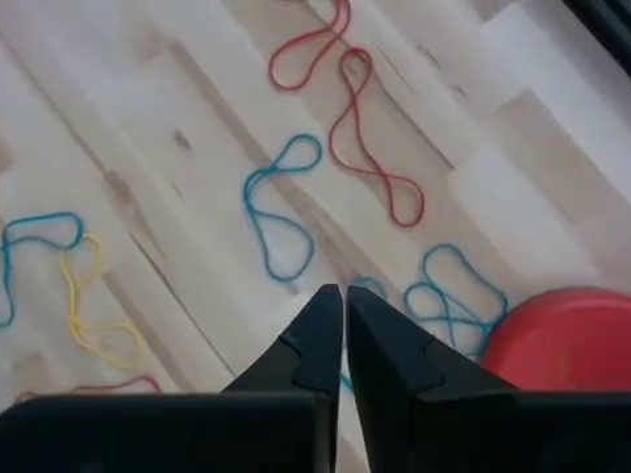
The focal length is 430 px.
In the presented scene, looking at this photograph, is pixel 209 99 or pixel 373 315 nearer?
pixel 373 315

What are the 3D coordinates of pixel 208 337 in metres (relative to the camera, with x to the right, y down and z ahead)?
(-0.087, 0.081, 0.344)

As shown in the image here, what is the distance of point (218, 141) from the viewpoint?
0.34m

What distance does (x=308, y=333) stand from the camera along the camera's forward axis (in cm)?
7.9

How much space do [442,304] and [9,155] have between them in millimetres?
385

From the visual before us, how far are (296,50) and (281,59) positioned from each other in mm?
13

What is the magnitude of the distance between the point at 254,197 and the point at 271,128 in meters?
0.06

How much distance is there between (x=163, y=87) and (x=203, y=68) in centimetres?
3.6

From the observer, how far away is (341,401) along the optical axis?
0.33 m

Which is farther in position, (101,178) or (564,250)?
(101,178)

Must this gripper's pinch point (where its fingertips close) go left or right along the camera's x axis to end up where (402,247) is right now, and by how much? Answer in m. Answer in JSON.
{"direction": "right", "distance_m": 0.056}

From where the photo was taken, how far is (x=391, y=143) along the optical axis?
1.044 ft

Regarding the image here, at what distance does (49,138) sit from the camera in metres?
0.36

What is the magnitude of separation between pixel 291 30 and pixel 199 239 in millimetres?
179

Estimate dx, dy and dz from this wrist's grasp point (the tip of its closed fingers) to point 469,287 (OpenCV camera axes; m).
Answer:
(0.103, 0.018, 0.202)

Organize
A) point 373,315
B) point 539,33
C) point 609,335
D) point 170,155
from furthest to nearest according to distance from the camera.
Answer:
point 170,155 > point 539,33 > point 609,335 > point 373,315

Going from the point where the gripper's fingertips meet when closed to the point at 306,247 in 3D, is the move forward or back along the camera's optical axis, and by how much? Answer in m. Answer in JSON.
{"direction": "forward", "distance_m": 0.220}

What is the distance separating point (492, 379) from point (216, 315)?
0.30 meters

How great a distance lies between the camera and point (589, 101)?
0.972ft

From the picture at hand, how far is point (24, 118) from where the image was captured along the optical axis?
0.36 metres

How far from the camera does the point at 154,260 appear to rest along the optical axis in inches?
13.74

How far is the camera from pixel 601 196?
296 mm

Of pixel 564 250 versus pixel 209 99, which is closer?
pixel 564 250

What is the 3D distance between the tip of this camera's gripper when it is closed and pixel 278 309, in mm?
231

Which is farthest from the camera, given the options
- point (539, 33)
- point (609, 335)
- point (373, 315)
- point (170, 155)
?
point (170, 155)

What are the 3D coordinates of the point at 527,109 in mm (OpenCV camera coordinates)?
(150, -90, 303)

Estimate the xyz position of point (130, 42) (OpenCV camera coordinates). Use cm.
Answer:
(-15.3, -16.0, 34.8)
